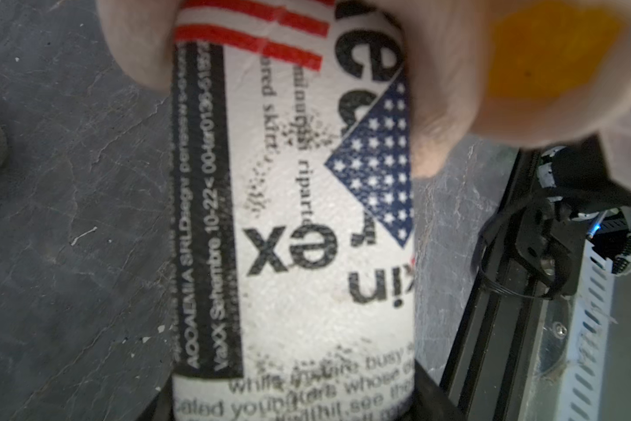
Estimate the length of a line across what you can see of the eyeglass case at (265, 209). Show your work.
Real span ≈ 5.3 cm
Edges: (173, 211), (412, 208)
Span in pixels = √((412 − 173)² + (211 − 208)²) = 239 px
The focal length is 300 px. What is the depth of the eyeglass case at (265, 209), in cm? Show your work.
Depth = focal length × real span / span in pixels = 300 × 5.3 / 239 = 6.7 cm
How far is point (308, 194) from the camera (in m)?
0.063
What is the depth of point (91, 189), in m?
0.187
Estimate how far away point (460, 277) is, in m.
0.244
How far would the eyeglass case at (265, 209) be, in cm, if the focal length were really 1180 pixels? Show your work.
Depth = focal length × real span / span in pixels = 1180 × 5.3 / 239 = 26.2 cm
